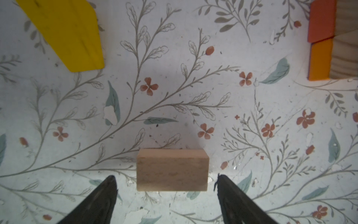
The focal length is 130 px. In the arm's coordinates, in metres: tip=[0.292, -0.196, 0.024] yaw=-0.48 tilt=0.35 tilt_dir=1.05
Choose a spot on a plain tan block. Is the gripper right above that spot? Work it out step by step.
Plain tan block: at (172, 169)
Spot straight below the gripper: (167, 175)
Error right in the picture ≈ 0.004 m
Error up in the picture ≈ 0.005 m
Picture right, in the arm's axes = (cos(yaw), sin(yaw)) = (cos(-0.48), sin(-0.48)) = (0.887, -0.462)
Picture up, in the arm's axes = (-sin(yaw), cos(yaw)) = (0.462, 0.887)
Move = error right × picture right + error up × picture up = 0.004 × (0.887, -0.462) + 0.005 × (0.462, 0.887) = (0.006, 0.003) m
Target = tip + move = (0.292, -0.196) + (0.006, 0.003) = (0.298, -0.193) m
Distance to move = √(0.006² + 0.003²) = 0.007 m
Lined up (within 0.02 m)? 0.007 < 0.02, so yes
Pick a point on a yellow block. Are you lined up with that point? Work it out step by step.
Yellow block: at (67, 32)
Spot straight below the gripper: (167, 175)
Error right in the picture ≈ -0.064 m
Error up in the picture ≈ 0.099 m
Picture right, in the arm's axes = (cos(yaw), sin(yaw)) = (cos(-0.48), sin(-0.48)) = (0.887, -0.462)
Picture up, in the arm's axes = (-sin(yaw), cos(yaw)) = (0.462, 0.887)
Move = error right × picture right + error up × picture up = -0.064 × (0.887, -0.462) + 0.099 × (0.462, 0.887) = (-0.011, 0.117) m
Target = tip + move = (0.292, -0.196) + (-0.011, 0.117) = (0.281, -0.079) m
Distance to move = √((-0.011)² + 0.117²) = 0.118 m
Lined up (within 0.02 m)? 0.118 ≥ 0.02, so no
